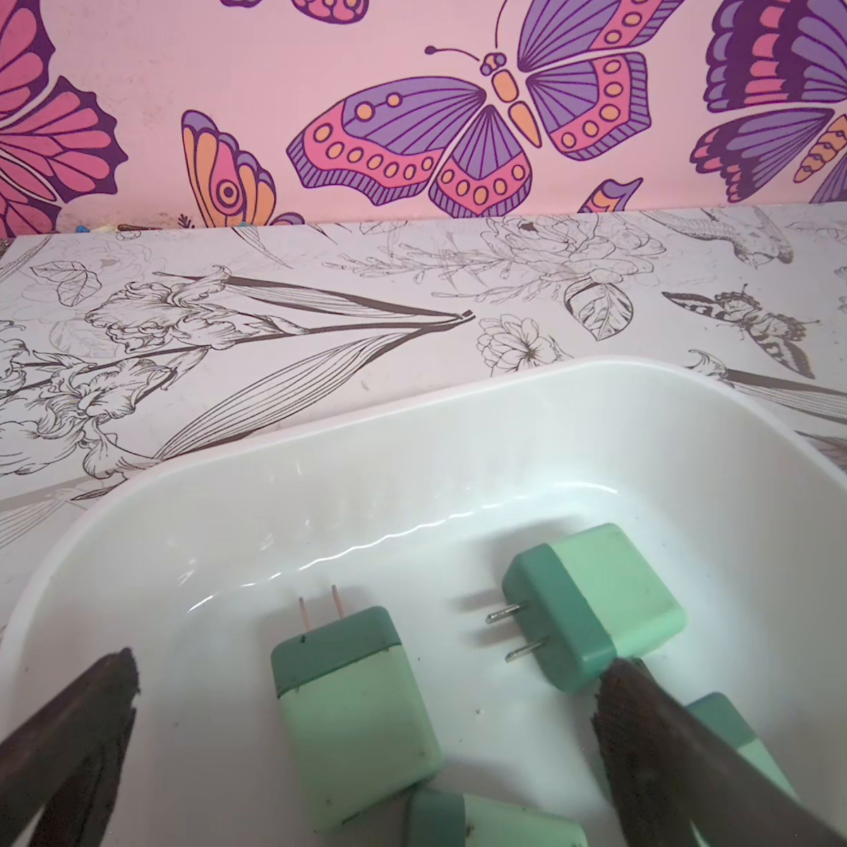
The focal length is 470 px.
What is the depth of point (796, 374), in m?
0.286
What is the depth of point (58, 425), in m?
0.252
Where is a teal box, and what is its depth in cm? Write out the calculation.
Position in the image: (349, 701)
Edges: (290, 740), (420, 694)
Size in pixels = √((420 - 290)² + (740 - 694)²) = 138 px
True size ≈ 4.0 cm
Depth = focal length · true size / size in pixels = 470 · 4.0 / 138 = 13.6 cm
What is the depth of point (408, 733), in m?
0.138
